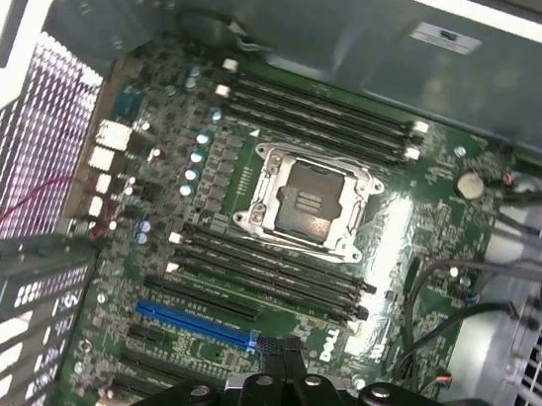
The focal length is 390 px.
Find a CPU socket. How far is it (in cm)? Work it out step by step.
Pixel: (309, 199)
Edges: (257, 185), (361, 218)
Apparent size = √((361 − 257)² + (218 − 185)²) = 109 px
Real size ≈ 8.3 cm
Depth = focal length × real size ÷ apparent size = 390 × 8.3 ÷ 109 = 29.7 cm
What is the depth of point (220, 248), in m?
0.297
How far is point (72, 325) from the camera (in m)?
0.300
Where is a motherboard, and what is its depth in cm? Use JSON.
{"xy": [276, 203], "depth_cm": 29.6}
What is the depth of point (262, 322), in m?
0.301
